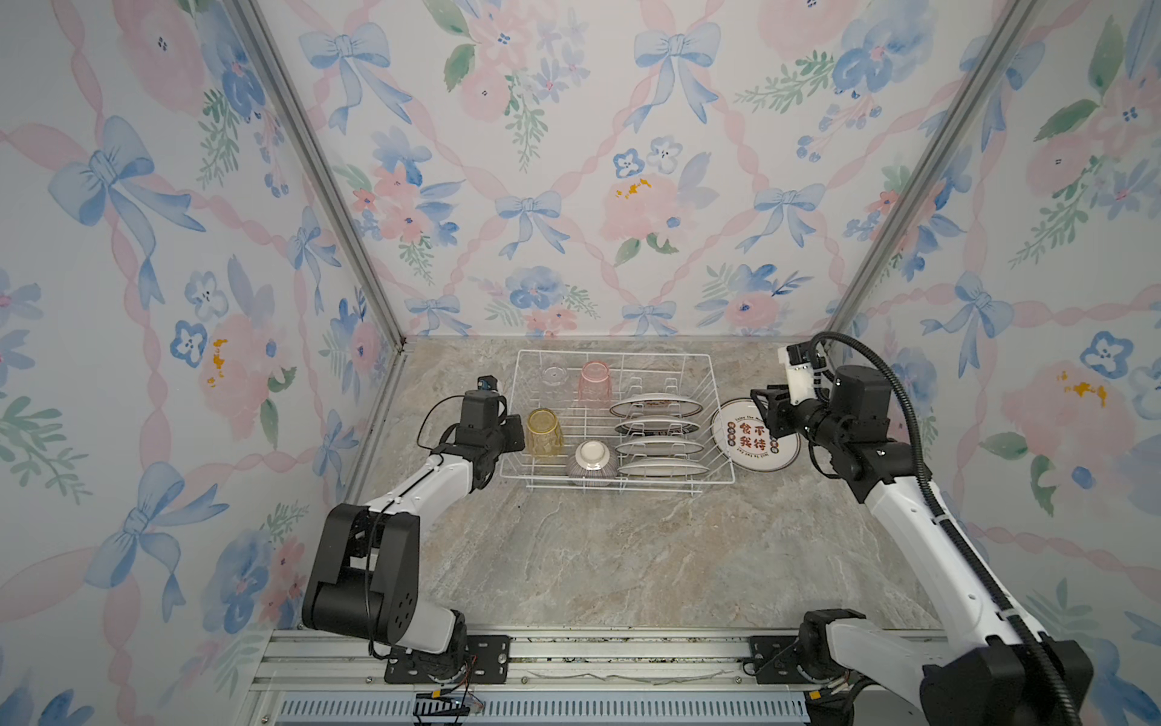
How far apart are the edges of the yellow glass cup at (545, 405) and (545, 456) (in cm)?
10.5
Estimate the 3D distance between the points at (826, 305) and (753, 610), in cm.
79.1
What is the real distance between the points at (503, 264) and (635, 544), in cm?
69.9
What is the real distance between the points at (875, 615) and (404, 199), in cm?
121.6
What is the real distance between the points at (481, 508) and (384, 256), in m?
0.629
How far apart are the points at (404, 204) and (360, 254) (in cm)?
16.2
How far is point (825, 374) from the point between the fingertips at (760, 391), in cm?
14.7
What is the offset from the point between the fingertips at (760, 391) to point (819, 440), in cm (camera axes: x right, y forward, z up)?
2.8, -14.6, -7.0
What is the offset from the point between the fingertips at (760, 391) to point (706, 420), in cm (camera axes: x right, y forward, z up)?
-4.6, 19.0, -6.7
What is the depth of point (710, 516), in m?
0.917
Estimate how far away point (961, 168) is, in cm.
83.4
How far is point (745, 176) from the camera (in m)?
0.929
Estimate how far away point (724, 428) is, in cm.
104.4
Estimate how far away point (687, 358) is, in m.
1.193
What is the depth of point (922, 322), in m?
0.930
